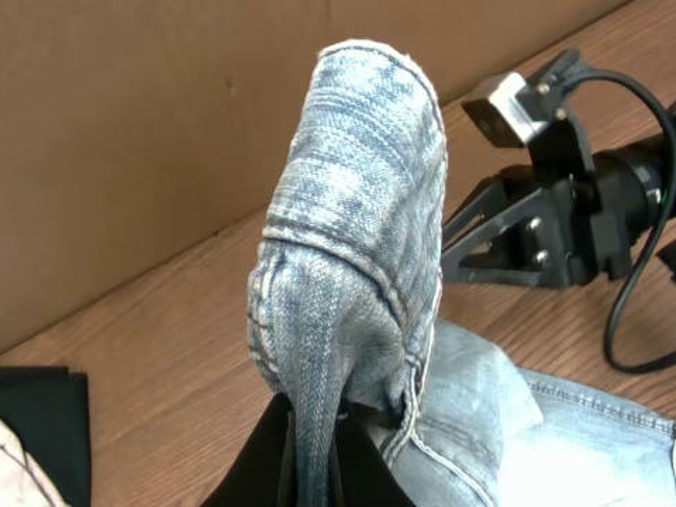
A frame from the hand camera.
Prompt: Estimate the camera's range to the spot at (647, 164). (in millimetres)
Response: 289 millimetres

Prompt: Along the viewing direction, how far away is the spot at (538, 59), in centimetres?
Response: 63.0 centimetres

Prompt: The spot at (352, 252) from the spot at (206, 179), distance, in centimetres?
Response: 40.7 centimetres

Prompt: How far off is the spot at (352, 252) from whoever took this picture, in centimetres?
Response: 8.5 centimetres

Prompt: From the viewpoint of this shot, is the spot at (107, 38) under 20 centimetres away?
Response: no

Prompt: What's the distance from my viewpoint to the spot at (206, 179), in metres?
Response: 0.460 metres

